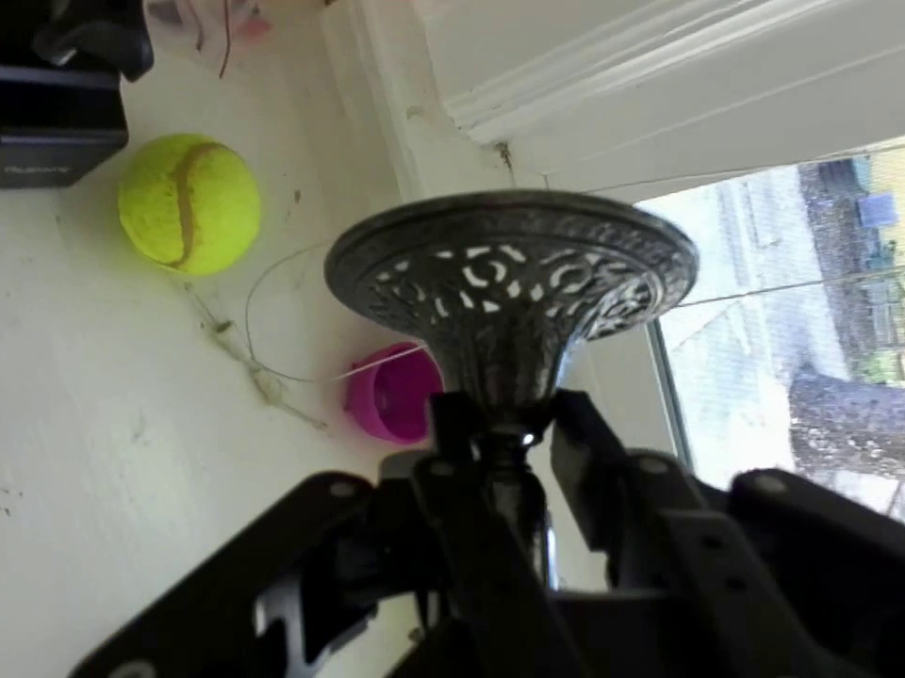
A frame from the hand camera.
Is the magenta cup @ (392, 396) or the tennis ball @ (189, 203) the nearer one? the tennis ball
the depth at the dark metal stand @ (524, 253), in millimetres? About 147 millimetres.
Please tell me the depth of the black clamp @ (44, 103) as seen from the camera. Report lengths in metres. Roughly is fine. About 0.25 metres from the camera.
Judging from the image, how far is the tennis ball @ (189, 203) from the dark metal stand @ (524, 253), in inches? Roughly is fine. I get 8 inches.
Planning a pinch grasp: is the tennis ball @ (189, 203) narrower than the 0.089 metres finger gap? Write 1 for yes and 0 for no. 1
